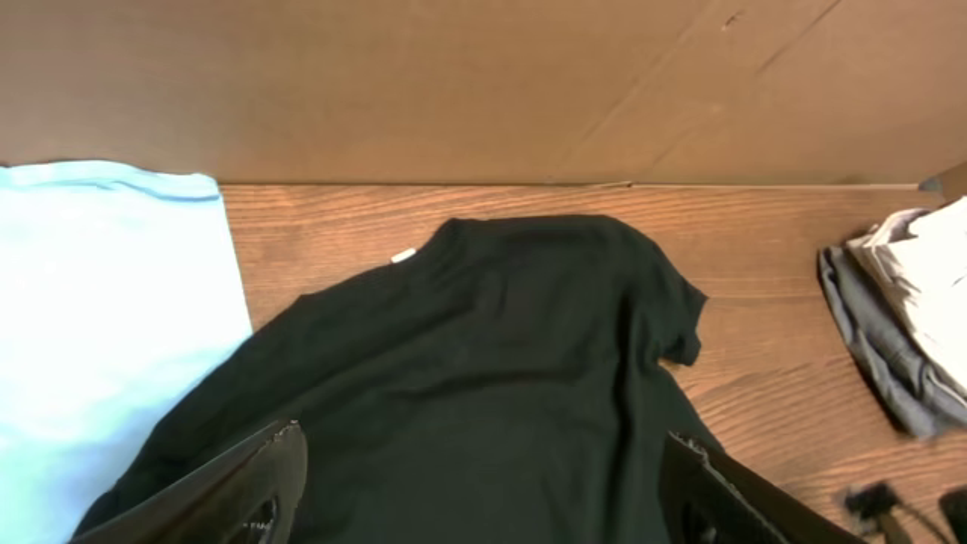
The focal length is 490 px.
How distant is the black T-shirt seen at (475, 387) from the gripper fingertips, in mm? 388 mm
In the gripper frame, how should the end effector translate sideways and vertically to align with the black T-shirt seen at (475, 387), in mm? left 10 mm, down 236 mm
